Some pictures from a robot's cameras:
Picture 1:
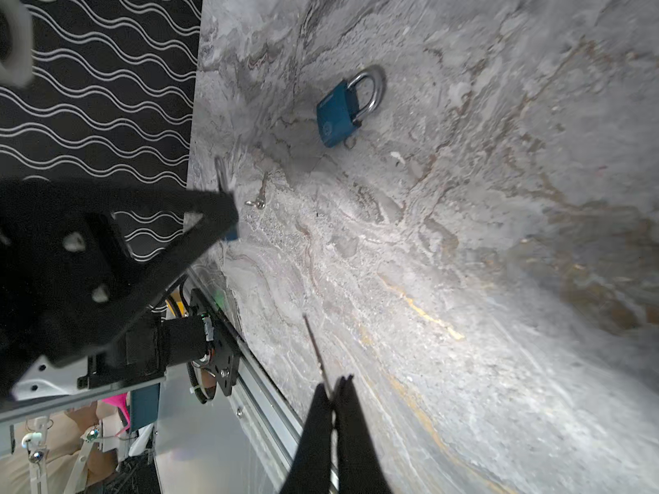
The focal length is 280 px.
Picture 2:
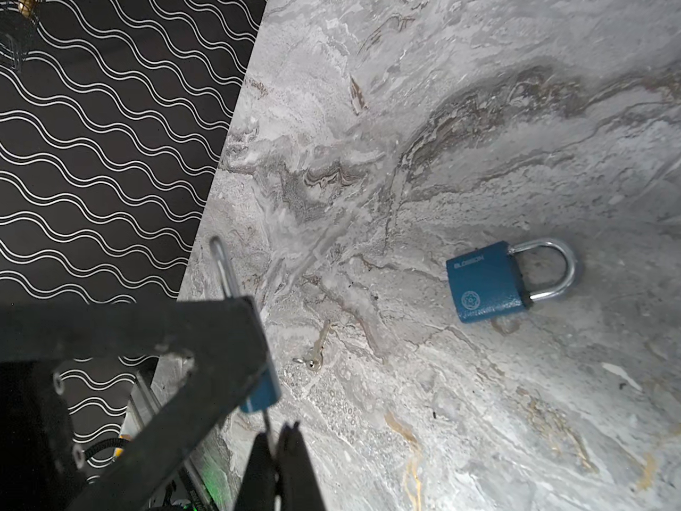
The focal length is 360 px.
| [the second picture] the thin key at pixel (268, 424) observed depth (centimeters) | 9 |
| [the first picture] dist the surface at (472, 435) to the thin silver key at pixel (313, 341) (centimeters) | 14 |
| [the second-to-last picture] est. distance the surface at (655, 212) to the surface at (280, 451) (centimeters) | 34 |
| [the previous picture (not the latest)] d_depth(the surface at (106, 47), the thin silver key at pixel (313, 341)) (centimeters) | 24 |
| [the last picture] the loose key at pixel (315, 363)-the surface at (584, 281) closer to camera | surface at (584, 281) |
